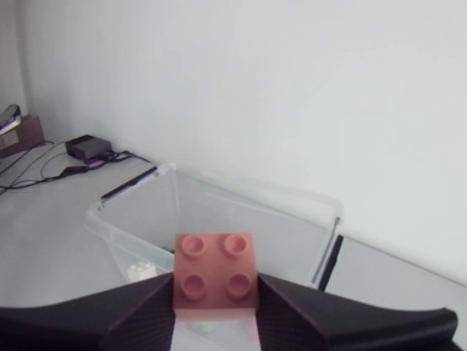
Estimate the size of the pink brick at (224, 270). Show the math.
True size ~ 3.2 cm
Endpoints: (174, 272), (256, 270)
Size in the image = sqrt((256 - 174)**2 + (272 - 270)**2) = 82 px
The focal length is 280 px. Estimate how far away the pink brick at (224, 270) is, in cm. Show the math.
Depth = focal length * true size / size in the image = 280 * 3.2 / 82 = 10.9 cm
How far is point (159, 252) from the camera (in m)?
0.261
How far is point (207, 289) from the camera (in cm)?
10.2
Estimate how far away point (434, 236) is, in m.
0.415
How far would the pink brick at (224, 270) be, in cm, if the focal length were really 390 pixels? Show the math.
Depth = focal length * true size / size in the image = 390 * 3.2 / 82 = 15.2 cm
